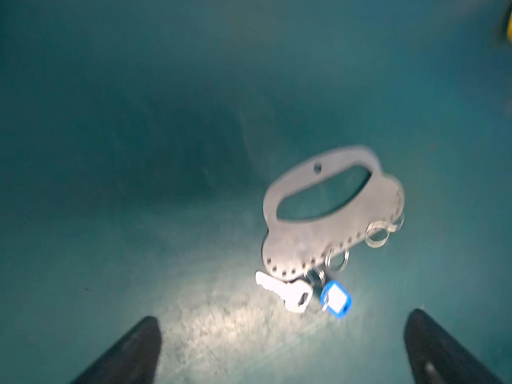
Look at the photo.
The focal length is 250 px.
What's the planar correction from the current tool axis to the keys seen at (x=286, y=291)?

It's 0.9 centimeters to the right and 9.1 centimeters down.

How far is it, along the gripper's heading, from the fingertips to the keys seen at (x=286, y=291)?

9.8 centimeters or so.

